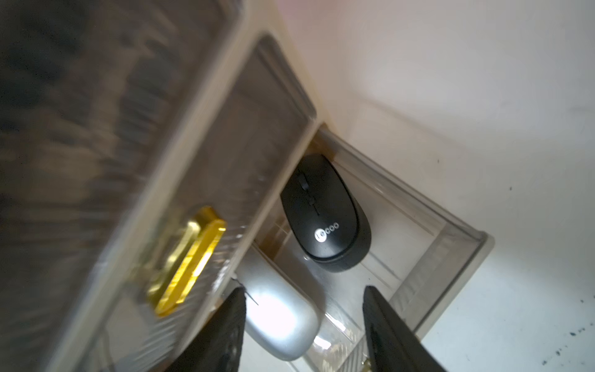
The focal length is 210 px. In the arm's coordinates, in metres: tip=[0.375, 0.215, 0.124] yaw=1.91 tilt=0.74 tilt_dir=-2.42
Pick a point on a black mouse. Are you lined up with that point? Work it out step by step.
Black mouse: pixel (329, 223)
Spot straight below the gripper: (332, 273)
Offset right in the picture ≈ 0.002 m
Offset up in the picture ≈ 0.034 m
Picture right, in the arm's axes = (cos(yaw), sin(yaw)) = (cos(1.91), sin(1.91)) = (-0.333, 0.943)
Picture up, in the arm's axes = (-sin(yaw), cos(yaw)) = (-0.943, -0.333)
Move = offset right × picture right + offset up × picture up = 0.002 × (-0.333, 0.943) + 0.034 × (-0.943, -0.333) = (-0.033, -0.009) m
Goal = tip + move = (0.375, 0.215) + (-0.033, -0.009) = (0.342, 0.206) m
Length of the move = √((-0.033)² + (-0.009)²) = 0.034 m
Lined up (within 0.02 m)? 0.034 ≥ 0.02, so no
